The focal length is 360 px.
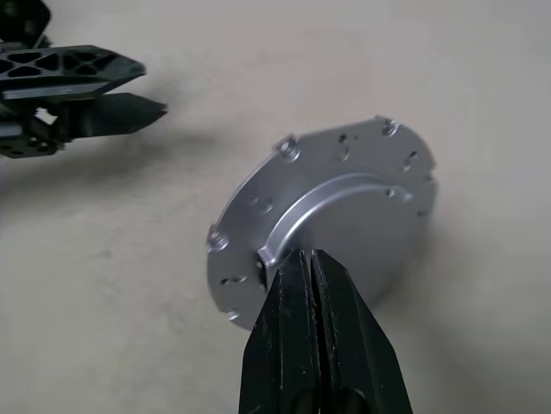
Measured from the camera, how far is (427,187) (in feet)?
0.408

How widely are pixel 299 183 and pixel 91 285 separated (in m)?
0.165

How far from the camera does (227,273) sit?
0.105 meters

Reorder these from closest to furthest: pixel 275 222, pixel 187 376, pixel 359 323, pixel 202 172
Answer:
pixel 359 323
pixel 275 222
pixel 187 376
pixel 202 172

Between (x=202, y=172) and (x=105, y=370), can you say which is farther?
(x=202, y=172)

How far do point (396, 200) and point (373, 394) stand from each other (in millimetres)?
70

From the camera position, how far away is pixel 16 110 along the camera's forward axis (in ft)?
0.638

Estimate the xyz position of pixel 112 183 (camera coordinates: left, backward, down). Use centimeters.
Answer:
(11.8, -25.7, -1.7)

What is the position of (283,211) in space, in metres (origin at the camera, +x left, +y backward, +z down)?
(-0.002, -0.105, 0.001)

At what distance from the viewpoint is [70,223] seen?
242 millimetres

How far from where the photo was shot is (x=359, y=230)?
114 millimetres

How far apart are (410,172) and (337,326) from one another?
0.070 m

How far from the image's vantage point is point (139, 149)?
0.892ft

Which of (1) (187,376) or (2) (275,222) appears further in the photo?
(1) (187,376)

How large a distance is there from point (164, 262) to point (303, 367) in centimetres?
16.3

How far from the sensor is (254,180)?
0.098 metres

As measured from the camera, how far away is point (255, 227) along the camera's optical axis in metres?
0.103

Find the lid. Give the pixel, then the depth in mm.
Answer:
(331,215), 106 mm
